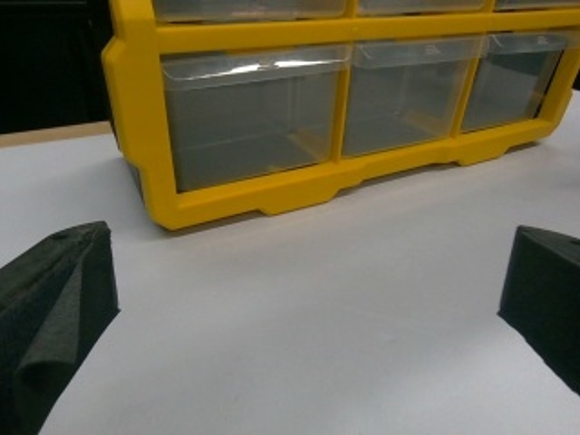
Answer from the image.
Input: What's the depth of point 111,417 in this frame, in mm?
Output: 146
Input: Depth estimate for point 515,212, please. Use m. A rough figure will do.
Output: 0.29
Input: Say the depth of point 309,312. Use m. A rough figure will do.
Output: 0.20
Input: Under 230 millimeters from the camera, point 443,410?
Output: yes
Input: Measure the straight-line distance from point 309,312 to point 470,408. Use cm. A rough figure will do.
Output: 8
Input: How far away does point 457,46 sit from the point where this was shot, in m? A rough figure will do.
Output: 0.28
